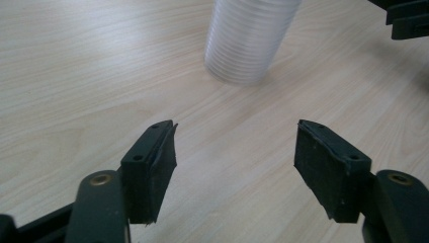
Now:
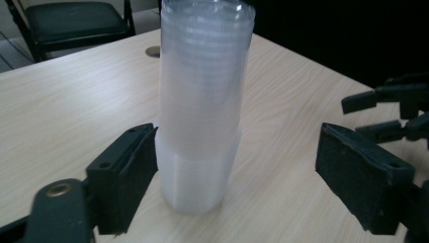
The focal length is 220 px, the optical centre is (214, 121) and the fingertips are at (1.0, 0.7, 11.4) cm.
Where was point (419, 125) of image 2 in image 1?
out of view
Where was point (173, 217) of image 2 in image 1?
[215, 82]
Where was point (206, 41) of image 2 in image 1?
out of view
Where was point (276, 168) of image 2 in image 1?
[316, 69]
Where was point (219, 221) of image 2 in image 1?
[259, 94]
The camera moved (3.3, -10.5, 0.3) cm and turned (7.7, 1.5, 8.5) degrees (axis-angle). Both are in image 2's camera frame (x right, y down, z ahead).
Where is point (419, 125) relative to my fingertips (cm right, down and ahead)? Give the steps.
In image 1: out of view, so can't triangulate
Depth ≈ 21.5 cm
Right of the camera ≈ 20.2 cm
Down from the camera ≈ 0.3 cm
Offset = (right, down, depth) - fingertips = (20.2, 0.3, 21.5) - (1.0, 0.7, 11.4) = (19.2, -0.4, 10.1) cm
Between the fingers? no
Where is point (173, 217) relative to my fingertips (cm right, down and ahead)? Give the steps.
In image 1: (215, 82)
Lens distortion: small
Without the rotation = (215, 82) rotated by (-7.7, -1.5, -8.5) degrees = (206, 113)
Parallax in y = 113 - 217 = -104 px
Pixels from centre = 113 - 121 = -8 px
Depth = (focal length * move down - pixels from centre * move ahead) / parallax = (220 * (-10.5) - (-8) * 0.3) / (-104) = (-2310 - (-2.4)) / (-104) = -2307.6 / (-104) = 22.2 cm
Right of the camera = (x - centre x) * depth / focal length = (173 - 214) * 22.2 / 220 = -4.1 cm
Down from the camera = (y - centre y) * depth / focal length = (217 - 121) * 22.2 / 220 = 9.7 cm
Offset = (right, down, depth) - fingertips = (-4.1, 9.7, 22.2) - (1.0, 0.7, 11.4) = (-5.1, 9.0, 10.8) cm
Between the fingers? no
